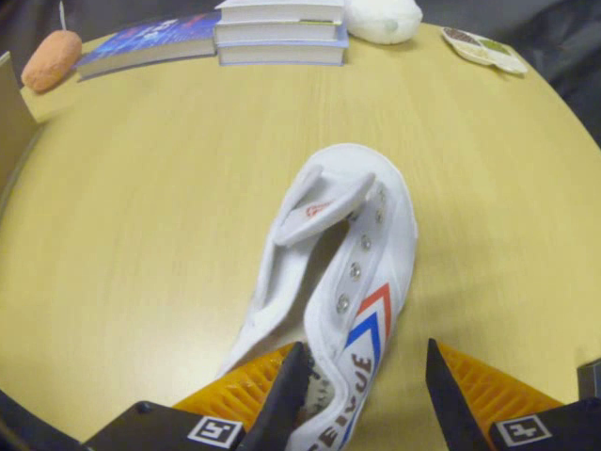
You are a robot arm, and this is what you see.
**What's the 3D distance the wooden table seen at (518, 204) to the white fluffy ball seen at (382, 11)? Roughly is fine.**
Around 354 mm

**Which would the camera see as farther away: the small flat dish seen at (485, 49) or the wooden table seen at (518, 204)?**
The small flat dish

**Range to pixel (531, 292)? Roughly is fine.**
Around 199 mm

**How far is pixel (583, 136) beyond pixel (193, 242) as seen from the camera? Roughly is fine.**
Around 105 mm

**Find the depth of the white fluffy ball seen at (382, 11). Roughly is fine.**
Around 325 mm

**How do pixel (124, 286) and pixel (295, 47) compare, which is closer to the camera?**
Pixel (124, 286)

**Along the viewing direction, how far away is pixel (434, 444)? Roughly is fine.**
Around 142 mm

